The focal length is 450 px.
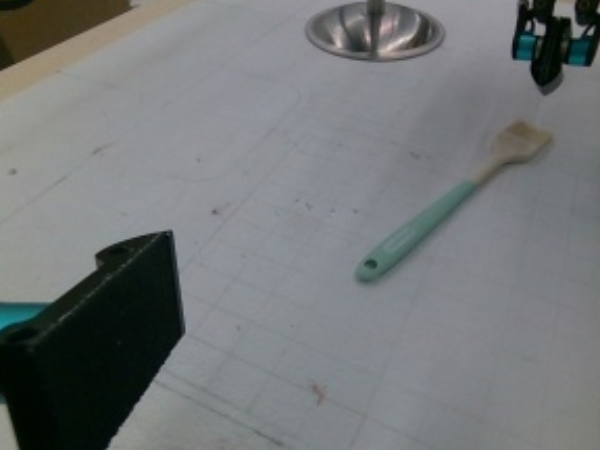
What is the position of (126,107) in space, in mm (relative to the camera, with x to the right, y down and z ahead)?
(-143, -98, 392)

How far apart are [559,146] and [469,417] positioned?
0.230m

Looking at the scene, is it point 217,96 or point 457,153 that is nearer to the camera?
point 457,153

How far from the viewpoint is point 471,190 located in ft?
0.957

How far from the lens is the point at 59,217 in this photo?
0.301 m

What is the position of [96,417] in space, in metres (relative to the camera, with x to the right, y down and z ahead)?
(-0.030, 0.029, 0.070)

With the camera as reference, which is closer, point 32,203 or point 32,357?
point 32,357

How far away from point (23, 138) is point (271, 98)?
7.50 inches

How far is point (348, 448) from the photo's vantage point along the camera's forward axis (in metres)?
0.187

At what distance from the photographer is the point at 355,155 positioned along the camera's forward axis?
1.076 feet

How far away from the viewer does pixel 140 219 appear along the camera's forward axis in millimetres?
295

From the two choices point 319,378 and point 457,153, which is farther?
point 457,153

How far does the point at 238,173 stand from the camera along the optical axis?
32.2cm

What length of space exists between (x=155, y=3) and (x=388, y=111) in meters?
0.397

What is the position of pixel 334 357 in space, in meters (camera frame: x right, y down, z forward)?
(0.017, 0.064, 0.217)

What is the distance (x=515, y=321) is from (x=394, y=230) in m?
0.087

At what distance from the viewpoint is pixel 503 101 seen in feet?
1.216

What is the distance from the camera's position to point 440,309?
23.1 centimetres

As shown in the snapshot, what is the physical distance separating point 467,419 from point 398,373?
3.6 cm

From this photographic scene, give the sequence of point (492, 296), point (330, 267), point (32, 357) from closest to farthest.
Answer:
1. point (32, 357)
2. point (492, 296)
3. point (330, 267)

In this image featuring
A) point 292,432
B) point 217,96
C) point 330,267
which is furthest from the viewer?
point 217,96

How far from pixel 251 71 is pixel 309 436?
33.3 cm

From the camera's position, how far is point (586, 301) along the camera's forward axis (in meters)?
0.226
